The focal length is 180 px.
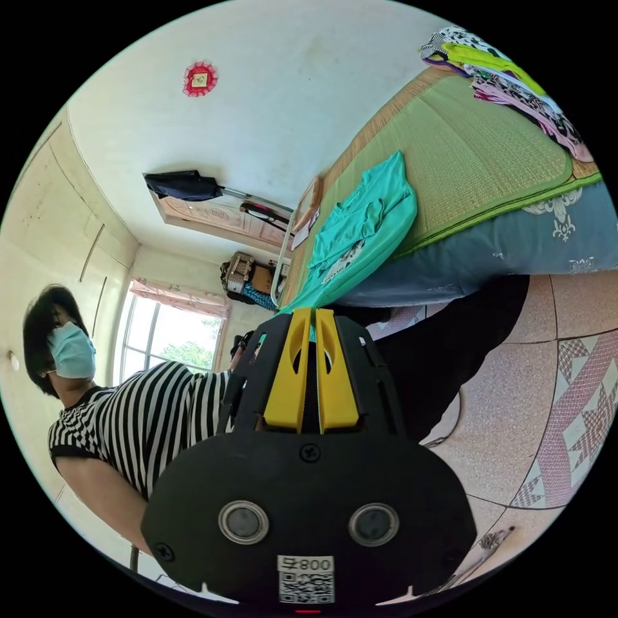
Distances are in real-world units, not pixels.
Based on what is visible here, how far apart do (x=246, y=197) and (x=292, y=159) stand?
71.9cm

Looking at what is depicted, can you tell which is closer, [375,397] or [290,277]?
[375,397]

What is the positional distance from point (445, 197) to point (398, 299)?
1.457 ft

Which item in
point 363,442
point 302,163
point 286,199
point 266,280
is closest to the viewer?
point 363,442

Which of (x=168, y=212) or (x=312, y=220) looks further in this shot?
(x=168, y=212)

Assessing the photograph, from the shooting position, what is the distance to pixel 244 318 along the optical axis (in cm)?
351.3

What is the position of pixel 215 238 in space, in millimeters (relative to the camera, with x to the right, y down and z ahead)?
(-1528, -1230, 2517)

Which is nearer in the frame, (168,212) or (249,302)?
(168,212)

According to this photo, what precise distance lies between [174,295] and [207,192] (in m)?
2.401

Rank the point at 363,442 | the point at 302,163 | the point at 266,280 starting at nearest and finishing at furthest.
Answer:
the point at 363,442 < the point at 302,163 < the point at 266,280

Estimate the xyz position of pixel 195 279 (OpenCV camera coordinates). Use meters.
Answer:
(-2.327, -0.728, 3.160)

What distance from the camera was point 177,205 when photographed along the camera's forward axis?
5.872ft

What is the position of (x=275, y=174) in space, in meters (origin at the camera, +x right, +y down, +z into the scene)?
(-0.338, -1.314, 1.374)

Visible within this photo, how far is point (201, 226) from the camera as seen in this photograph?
2315 mm

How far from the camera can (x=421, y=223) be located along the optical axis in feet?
1.196

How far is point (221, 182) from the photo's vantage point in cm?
146.0

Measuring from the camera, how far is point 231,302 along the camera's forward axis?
3403 mm

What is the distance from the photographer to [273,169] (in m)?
1.313

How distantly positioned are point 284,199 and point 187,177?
1.088 m

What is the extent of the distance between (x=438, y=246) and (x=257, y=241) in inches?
109.75

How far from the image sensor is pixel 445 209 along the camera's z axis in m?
0.304

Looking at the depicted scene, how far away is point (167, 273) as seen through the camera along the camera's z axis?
2.951 metres

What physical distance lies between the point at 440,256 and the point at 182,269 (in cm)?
407.7
